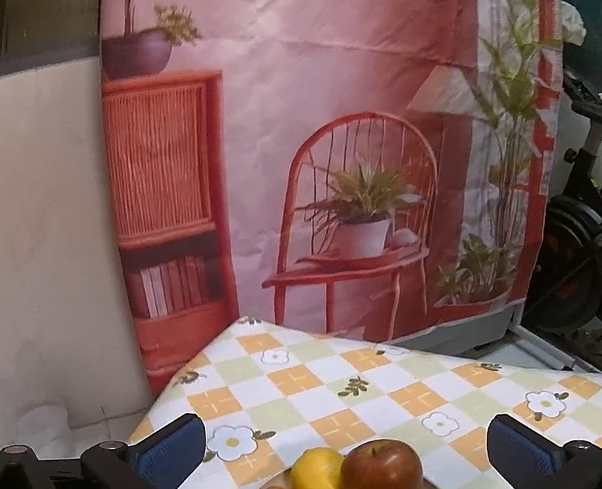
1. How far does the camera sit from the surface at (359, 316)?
Somewhere near 105.7 centimetres.
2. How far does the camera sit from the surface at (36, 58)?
Somewhere near 83.6 centimetres.
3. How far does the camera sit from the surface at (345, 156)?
Somewhere near 91.0 centimetres.
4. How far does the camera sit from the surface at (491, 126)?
Somewhere near 107.1 centimetres.
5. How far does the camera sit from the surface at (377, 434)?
Somewhere near 44.1 centimetres.
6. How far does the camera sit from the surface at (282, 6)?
Somewhere near 75.1 centimetres.
